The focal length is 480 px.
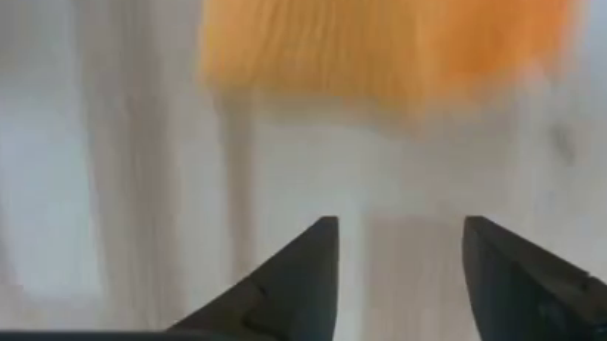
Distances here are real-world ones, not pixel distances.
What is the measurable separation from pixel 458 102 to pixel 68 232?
139 mm

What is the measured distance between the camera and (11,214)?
17.8 cm

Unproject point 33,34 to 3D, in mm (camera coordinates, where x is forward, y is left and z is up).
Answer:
(157, 85, 43)

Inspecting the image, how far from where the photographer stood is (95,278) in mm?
179

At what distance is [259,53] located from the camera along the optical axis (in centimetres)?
13.6

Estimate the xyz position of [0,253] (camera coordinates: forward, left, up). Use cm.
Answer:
(18.3, 10.7, -2.9)

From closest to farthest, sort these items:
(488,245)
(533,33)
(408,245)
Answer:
(488,245) → (533,33) → (408,245)

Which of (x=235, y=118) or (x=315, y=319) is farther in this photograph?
(x=235, y=118)

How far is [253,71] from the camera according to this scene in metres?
0.138

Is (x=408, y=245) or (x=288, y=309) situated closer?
(x=288, y=309)

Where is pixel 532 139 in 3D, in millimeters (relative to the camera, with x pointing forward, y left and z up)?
(135, -68, 9)

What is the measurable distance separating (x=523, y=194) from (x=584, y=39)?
48 millimetres

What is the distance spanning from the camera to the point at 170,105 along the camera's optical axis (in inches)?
6.14

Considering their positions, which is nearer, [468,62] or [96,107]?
[468,62]

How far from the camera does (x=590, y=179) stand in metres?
0.135

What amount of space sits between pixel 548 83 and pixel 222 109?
0.323 ft

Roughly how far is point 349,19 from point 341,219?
2.46 inches

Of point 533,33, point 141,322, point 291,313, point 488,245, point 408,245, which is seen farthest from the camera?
point 141,322

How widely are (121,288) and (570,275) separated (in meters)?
0.152

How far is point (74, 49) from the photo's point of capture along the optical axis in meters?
0.156

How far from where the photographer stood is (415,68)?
0.131m

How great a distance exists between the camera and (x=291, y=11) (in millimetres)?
131

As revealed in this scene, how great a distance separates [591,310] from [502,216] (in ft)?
0.284
